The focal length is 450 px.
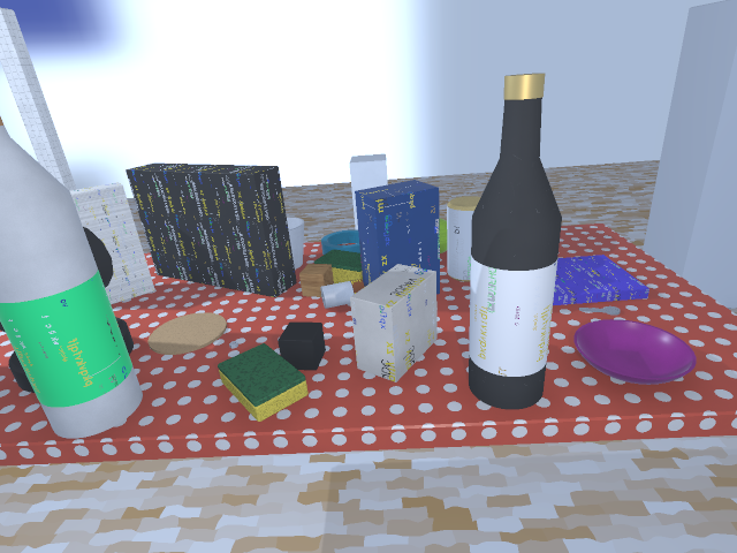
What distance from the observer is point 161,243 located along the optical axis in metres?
0.783

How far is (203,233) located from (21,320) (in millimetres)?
348

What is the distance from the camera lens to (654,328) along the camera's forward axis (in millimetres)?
504

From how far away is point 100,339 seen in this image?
436 millimetres

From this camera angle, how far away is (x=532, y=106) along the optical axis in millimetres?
345

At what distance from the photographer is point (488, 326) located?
1.354ft

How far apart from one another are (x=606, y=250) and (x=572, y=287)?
0.199 m

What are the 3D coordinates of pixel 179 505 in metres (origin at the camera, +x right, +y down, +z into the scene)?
(-0.578, 0.697, 1.362)

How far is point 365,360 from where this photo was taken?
0.505 metres

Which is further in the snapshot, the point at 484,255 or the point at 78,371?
the point at 78,371

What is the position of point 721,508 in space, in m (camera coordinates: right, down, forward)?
(0.963, 0.633, 1.218)

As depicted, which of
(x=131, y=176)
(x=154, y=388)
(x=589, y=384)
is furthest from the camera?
(x=131, y=176)

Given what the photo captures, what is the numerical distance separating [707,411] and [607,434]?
0.092 metres

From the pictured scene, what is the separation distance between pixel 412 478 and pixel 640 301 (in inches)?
39.50

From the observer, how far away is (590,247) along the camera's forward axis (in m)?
0.792

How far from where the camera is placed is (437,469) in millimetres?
1409

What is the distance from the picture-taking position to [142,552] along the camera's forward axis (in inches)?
48.51

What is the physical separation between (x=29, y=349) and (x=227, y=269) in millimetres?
342

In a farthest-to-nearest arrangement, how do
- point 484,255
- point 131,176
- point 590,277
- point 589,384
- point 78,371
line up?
point 131,176 → point 590,277 → point 589,384 → point 78,371 → point 484,255

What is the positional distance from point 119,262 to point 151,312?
10.5 centimetres

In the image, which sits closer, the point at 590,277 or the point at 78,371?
the point at 78,371

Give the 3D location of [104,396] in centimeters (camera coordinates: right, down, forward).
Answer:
(-26.5, 12.1, 44.8)

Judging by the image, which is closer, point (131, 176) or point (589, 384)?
point (589, 384)
